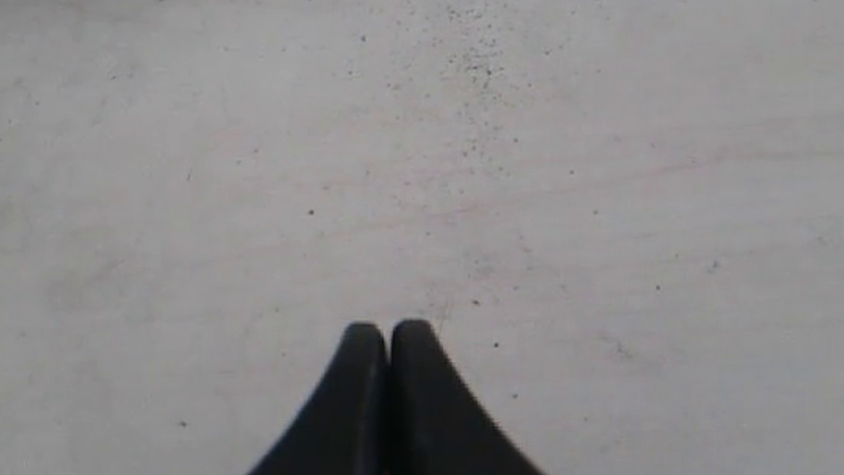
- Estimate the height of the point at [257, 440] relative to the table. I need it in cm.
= 0.0
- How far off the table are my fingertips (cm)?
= 9.5
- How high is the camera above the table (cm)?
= 21.4
